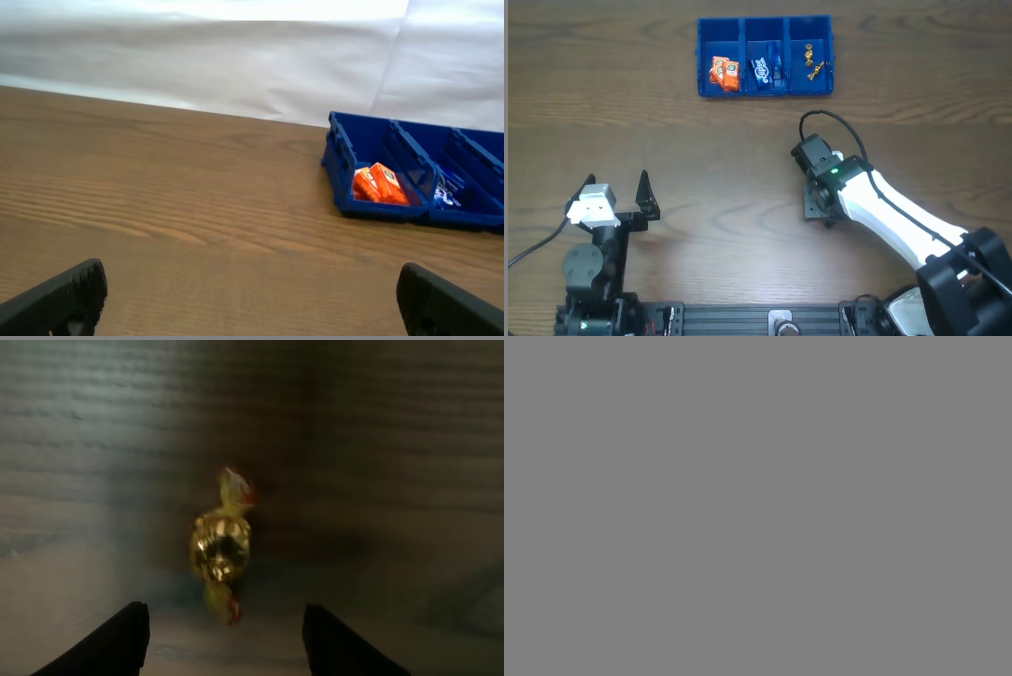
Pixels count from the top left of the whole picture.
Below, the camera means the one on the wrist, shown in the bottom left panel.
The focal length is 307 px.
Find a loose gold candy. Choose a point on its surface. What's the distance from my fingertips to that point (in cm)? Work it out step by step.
Where the fingertips would meet: at (230, 604), depth ≈ 9.9 cm
Loose gold candy: at (220, 551), depth ≈ 9.6 cm
Ahead = object depth - fingertip depth = 9.6 - 9.9 = -0.3 cm
Right of the fingertips ≈ -0.3 cm
Down from the fingertips ≈ -1.8 cm
Distance = √(ahead² + right² + down²) = √((-0.3)² + (-0.3)² + (-1.8)²) = 1.8 cm
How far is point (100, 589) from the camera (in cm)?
11.5
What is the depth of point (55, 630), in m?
0.120
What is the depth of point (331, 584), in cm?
11.7
